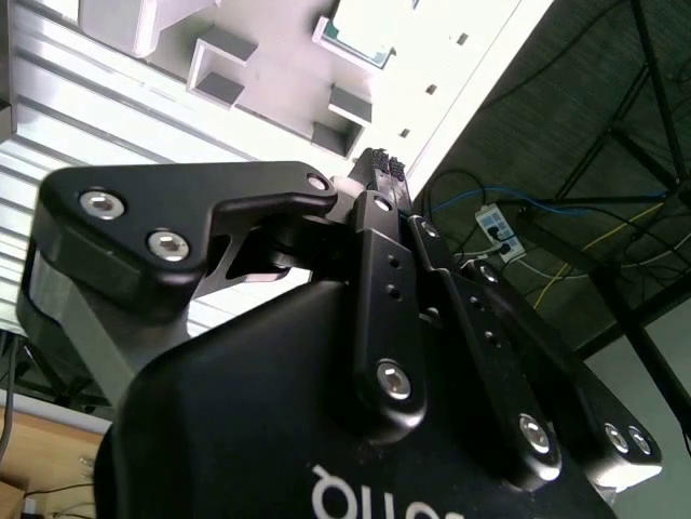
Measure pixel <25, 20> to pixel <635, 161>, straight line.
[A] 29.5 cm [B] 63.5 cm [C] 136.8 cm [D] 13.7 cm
[C]
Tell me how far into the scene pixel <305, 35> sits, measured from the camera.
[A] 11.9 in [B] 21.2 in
[A]
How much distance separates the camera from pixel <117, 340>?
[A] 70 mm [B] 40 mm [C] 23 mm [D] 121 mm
[A]
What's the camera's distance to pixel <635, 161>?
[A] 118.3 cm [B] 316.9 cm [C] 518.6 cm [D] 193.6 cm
[A]
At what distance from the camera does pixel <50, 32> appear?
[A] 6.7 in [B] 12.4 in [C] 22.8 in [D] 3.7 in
[B]
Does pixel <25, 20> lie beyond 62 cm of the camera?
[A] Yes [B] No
[B]
